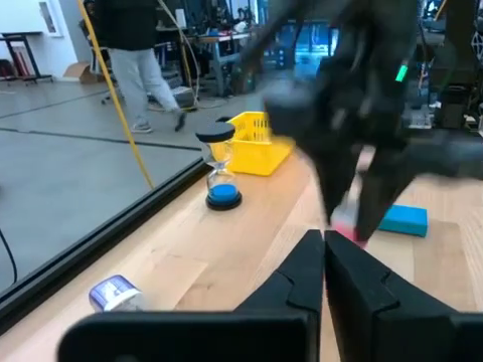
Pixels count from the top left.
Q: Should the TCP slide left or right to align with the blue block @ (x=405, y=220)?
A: Right
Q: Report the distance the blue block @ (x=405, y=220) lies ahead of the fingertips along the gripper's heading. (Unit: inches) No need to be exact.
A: 8 in
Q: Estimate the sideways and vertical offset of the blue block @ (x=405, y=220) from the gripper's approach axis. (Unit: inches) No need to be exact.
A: Right: 4 in, down: 4 in
